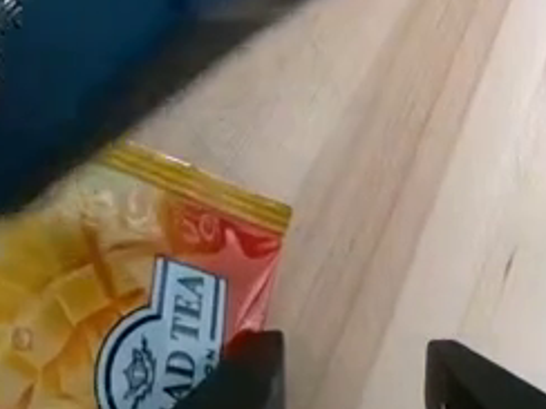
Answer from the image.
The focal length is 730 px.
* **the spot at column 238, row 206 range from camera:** 4 inches.
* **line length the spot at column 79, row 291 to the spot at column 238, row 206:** 1 inch.
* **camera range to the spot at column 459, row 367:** 4 inches.
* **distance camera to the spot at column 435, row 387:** 4 inches.
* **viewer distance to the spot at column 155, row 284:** 3 inches.
